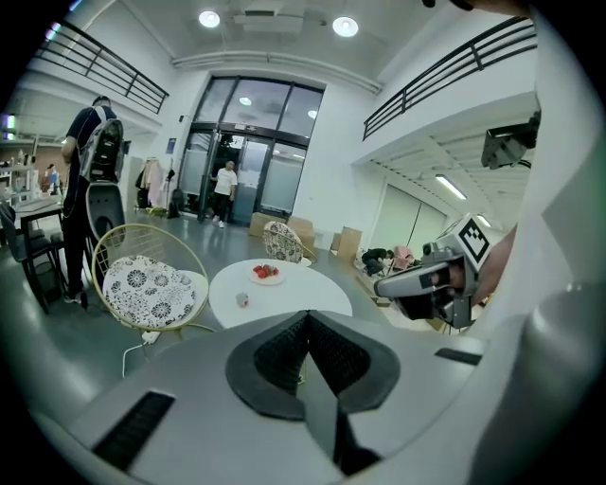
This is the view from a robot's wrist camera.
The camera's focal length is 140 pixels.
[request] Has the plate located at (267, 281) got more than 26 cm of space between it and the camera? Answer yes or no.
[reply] yes
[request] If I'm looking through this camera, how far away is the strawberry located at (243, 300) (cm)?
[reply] That's 35 cm.
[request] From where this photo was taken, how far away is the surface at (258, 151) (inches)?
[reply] Estimated at 132 in.
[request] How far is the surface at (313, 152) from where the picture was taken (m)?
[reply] 3.29 m, roughly.
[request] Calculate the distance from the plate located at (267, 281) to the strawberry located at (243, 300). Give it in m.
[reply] Best guess: 0.15 m.
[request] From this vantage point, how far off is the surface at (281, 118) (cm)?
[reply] About 311 cm.
